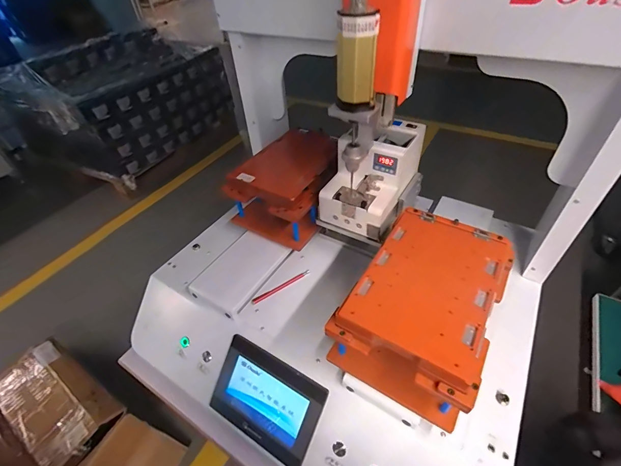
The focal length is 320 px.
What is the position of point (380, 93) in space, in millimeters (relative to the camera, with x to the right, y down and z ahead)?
(102, -203, 467)

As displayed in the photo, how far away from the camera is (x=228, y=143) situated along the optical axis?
8.374 feet

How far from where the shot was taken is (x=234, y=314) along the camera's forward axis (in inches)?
23.77

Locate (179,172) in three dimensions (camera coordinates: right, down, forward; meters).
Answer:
(-0.926, -0.430, 2.269)

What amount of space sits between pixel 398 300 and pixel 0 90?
2580 mm

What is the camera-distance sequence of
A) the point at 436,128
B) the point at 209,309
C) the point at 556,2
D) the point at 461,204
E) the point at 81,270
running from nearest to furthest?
the point at 556,2
the point at 209,309
the point at 461,204
the point at 81,270
the point at 436,128

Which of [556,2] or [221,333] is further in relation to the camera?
[221,333]

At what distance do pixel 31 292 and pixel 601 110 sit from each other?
2.13m

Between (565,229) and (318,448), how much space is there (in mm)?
545

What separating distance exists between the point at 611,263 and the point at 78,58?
3.19 m

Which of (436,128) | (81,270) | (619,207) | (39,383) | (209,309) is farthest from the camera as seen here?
(436,128)

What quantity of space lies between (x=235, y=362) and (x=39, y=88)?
2.24 meters

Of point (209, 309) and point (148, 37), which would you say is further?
point (148, 37)

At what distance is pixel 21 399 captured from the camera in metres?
1.00

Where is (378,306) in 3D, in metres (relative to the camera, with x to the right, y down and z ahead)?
(0.088, 0.095, 0.415)

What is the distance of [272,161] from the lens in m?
0.69

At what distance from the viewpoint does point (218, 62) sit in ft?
8.09

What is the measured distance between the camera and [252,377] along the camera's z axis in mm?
571

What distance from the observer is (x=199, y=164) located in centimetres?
232.2

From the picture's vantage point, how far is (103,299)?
1660 millimetres

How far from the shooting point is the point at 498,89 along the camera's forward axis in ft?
7.40

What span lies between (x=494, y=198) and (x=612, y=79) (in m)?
2.29

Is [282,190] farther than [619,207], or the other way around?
[619,207]
